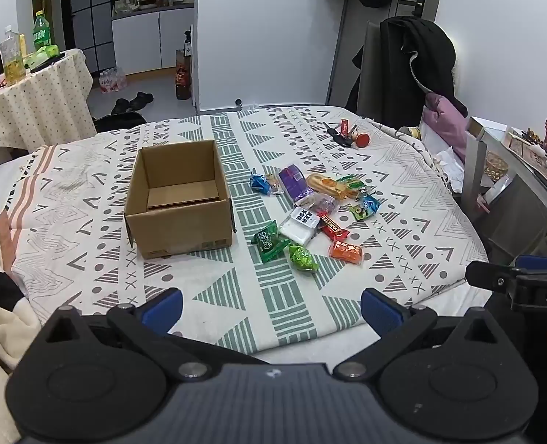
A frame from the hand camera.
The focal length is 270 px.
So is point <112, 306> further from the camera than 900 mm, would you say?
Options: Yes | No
No
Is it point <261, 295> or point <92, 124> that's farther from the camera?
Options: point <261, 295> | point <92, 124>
point <92, 124>
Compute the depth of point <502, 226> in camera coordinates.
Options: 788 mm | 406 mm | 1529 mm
788 mm
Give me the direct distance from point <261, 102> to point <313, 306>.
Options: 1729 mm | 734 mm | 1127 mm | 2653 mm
1729 mm
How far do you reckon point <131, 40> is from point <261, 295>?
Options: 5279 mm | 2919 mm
2919 mm
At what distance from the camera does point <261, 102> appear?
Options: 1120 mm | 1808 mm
1808 mm
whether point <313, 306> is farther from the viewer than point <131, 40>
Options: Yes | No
No
